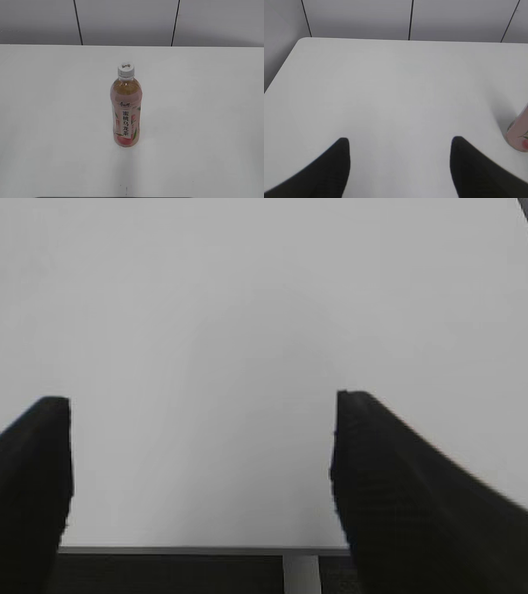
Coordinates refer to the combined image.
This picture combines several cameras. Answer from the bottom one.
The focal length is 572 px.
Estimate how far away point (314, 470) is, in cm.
36.0
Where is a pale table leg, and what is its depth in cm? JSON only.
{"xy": [301, 584], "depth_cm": 101.1}
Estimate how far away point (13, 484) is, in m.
0.088
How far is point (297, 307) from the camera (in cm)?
43.3
